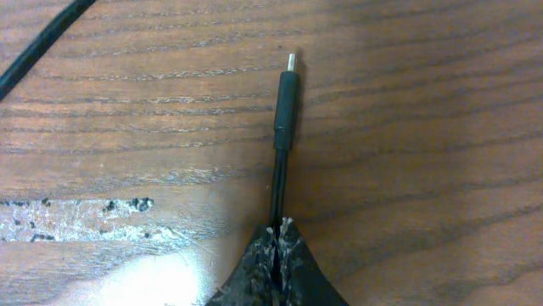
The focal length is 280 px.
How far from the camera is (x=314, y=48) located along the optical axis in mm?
106

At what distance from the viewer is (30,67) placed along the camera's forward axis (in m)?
0.109

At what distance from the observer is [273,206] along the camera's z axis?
99 mm

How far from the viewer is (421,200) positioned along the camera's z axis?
0.325 feet

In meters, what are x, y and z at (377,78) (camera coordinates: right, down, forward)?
(0.041, -0.028, 0.104)

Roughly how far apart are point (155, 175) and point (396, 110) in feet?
0.306

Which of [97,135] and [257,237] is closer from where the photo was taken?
[257,237]

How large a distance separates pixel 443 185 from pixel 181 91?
0.103m

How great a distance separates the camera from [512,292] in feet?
0.313

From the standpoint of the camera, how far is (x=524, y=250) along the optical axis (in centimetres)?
9.6

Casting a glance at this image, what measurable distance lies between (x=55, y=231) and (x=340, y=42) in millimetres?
130

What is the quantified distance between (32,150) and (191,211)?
0.222 ft

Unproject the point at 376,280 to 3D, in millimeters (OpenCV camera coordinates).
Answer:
(38, 45, 97)

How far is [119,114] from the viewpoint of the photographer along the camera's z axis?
0.348 ft

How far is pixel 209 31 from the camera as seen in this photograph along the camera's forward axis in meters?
0.108

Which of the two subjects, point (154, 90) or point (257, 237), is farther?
point (154, 90)
